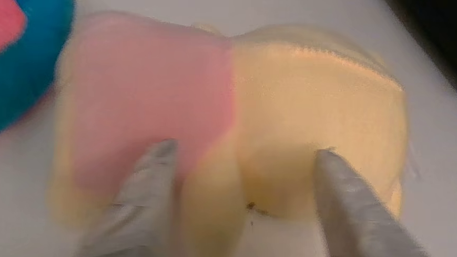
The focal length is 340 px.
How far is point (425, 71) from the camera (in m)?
0.282
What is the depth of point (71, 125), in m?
0.156
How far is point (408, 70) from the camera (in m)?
0.278
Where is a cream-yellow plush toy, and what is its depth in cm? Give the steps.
Position in the image: (262, 96)
Endpoints: (58, 134), (404, 159)
Size in pixels = sqrt((404 - 58)^2 + (159 - 134)^2) = 347 px
Real size ≈ 16.9 cm
Distance from the camera = focal length * real size / size in pixels = 340 * 16.9 / 347 = 16.6 cm
